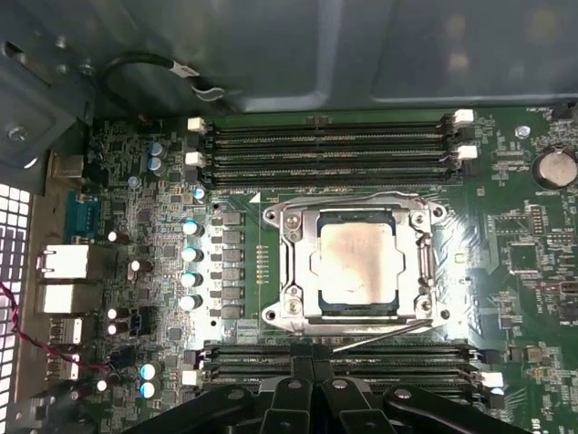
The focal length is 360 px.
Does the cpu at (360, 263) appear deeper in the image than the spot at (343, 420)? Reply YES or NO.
YES
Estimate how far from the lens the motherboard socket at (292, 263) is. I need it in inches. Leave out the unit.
7.9
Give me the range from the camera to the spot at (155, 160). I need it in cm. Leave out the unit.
21.2
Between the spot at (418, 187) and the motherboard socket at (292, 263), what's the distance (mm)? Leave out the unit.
84
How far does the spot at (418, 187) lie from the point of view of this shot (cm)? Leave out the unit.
20.8
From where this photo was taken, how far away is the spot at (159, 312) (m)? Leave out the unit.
0.204
